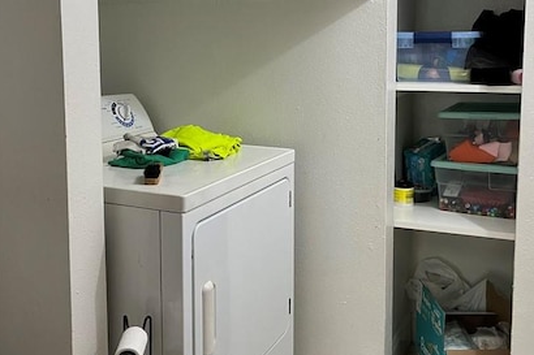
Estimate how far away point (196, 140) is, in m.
1.834
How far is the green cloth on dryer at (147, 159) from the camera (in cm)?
164.0
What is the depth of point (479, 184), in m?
2.082
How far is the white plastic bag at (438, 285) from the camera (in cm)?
242.4
